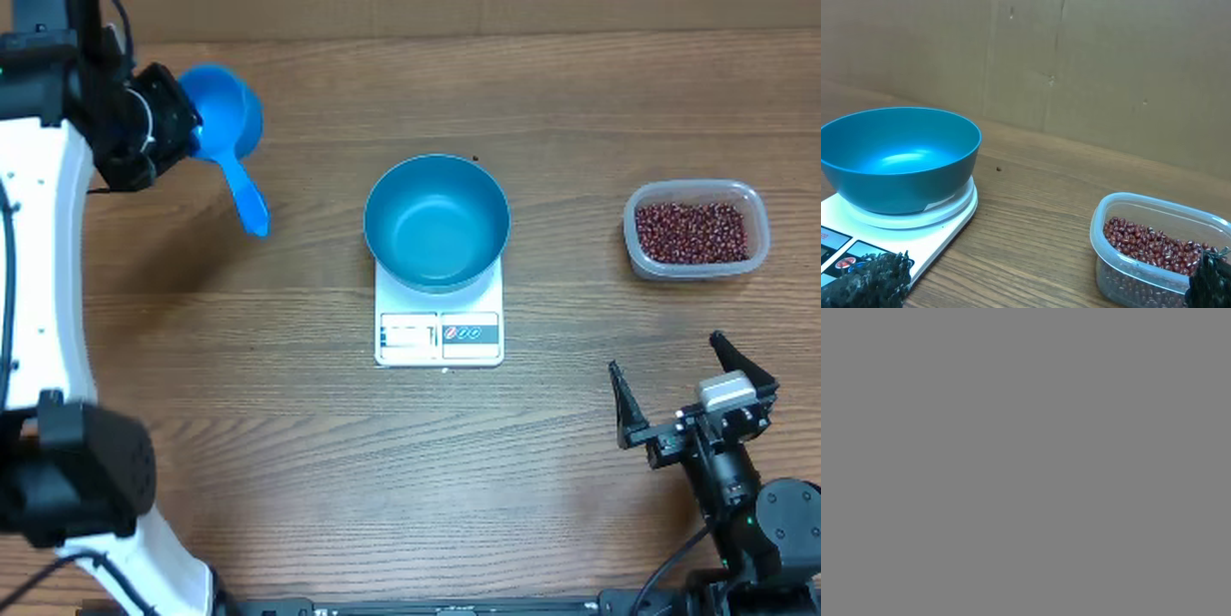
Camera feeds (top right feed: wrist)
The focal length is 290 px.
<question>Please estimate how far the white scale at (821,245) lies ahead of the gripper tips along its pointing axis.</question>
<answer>15 cm more.</answer>
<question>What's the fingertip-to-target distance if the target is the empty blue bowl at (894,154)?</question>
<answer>It measures 36 cm.</answer>
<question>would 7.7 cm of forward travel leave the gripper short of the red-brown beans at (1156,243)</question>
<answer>yes</answer>
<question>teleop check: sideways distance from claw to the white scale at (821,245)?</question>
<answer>About 22 cm left.</answer>
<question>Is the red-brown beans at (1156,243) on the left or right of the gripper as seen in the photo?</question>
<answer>I'm going with right.</answer>
